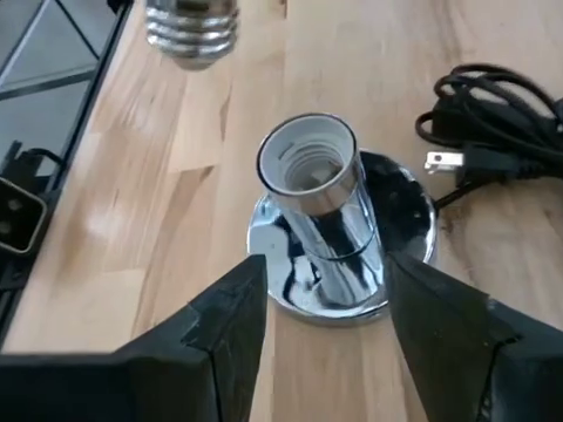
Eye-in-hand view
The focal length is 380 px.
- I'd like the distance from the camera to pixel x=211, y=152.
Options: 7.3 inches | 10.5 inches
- 10.5 inches
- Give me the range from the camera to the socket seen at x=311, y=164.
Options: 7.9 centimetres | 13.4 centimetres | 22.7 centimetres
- 13.4 centimetres
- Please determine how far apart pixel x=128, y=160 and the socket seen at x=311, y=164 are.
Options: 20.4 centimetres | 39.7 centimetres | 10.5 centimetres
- 20.4 centimetres
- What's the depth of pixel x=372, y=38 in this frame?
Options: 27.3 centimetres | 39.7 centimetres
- 27.3 centimetres
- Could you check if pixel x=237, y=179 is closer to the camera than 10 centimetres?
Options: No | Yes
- No
